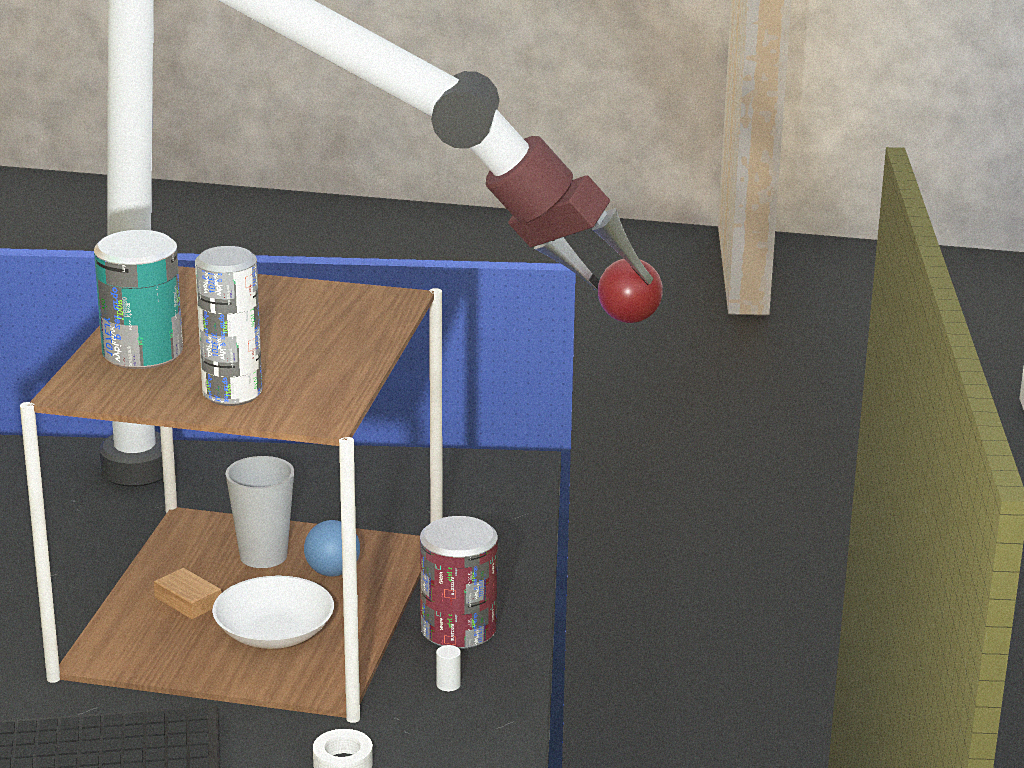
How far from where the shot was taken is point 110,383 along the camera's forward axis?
6.435 feet

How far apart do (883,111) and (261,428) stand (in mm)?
3019

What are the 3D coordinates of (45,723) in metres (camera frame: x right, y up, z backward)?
(-0.418, -0.304, -1.955)

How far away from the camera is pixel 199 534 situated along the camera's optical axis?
2.279 meters

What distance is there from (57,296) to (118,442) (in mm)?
283

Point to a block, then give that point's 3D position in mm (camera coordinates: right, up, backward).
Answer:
[186, 593], at (-319, -205, -2136)

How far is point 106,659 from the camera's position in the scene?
2.067 m

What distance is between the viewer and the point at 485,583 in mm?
2077

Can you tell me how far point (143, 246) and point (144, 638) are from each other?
39.4cm

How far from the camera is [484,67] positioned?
15.731ft

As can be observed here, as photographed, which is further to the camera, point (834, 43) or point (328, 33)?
point (834, 43)

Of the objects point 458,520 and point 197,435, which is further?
point 197,435

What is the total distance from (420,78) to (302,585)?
510 millimetres

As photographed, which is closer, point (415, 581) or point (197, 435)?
point (415, 581)

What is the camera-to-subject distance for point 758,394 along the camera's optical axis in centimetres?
410.1

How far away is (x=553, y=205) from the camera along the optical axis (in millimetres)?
2161

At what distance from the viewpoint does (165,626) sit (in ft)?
6.956

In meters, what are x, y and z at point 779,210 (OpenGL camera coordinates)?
(0.589, 0.382, -4.806)
